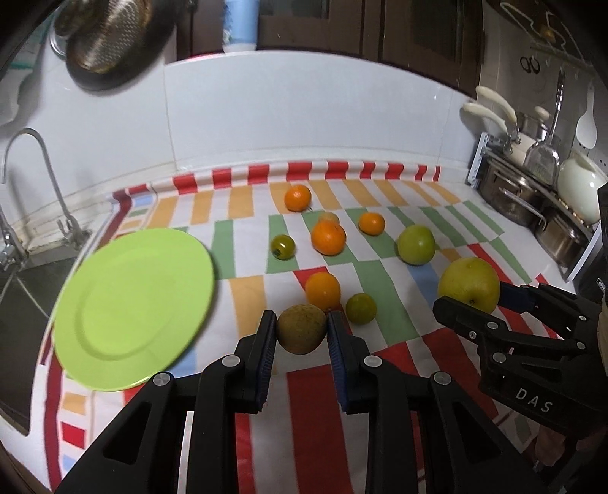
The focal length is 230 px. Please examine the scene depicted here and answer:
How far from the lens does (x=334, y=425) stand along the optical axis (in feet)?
0.457

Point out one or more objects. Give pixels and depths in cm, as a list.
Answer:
- green plate (133, 308): 19.6 cm
- small brown round fruit (301, 328): 10.9 cm

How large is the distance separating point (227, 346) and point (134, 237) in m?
0.209

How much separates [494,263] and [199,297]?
40.9 centimetres

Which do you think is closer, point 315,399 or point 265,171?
point 315,399

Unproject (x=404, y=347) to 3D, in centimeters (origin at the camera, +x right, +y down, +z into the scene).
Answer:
(9.5, 8.1, 18.7)

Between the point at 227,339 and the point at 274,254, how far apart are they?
0.108 meters

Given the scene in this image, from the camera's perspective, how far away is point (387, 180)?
17.95 inches

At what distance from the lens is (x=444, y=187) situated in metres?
0.459

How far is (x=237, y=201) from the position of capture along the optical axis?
1.185 ft

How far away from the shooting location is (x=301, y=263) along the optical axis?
0.263 metres

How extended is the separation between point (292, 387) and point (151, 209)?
0.370 m

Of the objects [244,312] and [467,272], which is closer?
[467,272]

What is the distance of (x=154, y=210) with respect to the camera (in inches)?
13.62

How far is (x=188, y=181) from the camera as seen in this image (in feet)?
1.202

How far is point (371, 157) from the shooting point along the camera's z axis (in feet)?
1.432

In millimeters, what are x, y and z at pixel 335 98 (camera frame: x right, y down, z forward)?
(62, -288, 346)

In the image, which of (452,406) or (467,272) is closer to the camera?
(452,406)
